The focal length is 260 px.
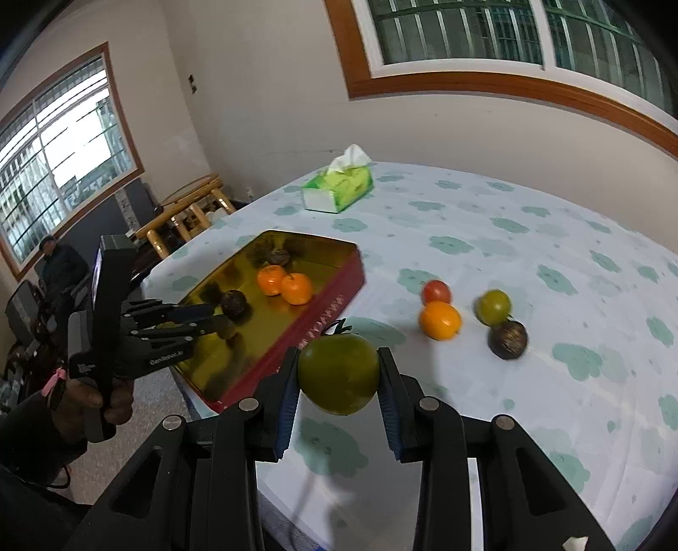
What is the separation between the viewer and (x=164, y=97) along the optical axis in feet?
5.600

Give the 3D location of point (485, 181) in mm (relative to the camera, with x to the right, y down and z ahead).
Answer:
(344, -247, 498)

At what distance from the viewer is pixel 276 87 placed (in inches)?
41.61

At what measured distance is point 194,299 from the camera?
31.3 centimetres

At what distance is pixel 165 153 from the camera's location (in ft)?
6.614

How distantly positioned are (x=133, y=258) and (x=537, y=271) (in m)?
0.431

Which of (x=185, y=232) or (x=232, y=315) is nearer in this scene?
(x=232, y=315)

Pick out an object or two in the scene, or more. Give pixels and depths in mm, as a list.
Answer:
- large green tomato [338, 373]: 98 mm
- small green fruit [493, 306]: 221 mm
- tray [331, 314]: 275 mm
- dark fruit [507, 339]: 194 mm
- red tomato [437, 291]: 250 mm

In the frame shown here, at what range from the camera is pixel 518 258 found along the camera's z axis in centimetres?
29.6

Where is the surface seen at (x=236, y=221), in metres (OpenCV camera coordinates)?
(-0.245, -0.161, 0.583)

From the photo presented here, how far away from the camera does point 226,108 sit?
1.490 m

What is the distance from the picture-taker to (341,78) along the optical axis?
0.808 metres

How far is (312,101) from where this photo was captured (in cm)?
99.0

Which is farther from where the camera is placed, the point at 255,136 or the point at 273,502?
the point at 255,136

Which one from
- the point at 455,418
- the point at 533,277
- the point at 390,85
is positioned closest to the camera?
the point at 455,418

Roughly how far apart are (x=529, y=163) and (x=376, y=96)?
0.588m

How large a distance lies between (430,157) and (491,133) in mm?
253

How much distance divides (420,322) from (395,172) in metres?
0.507
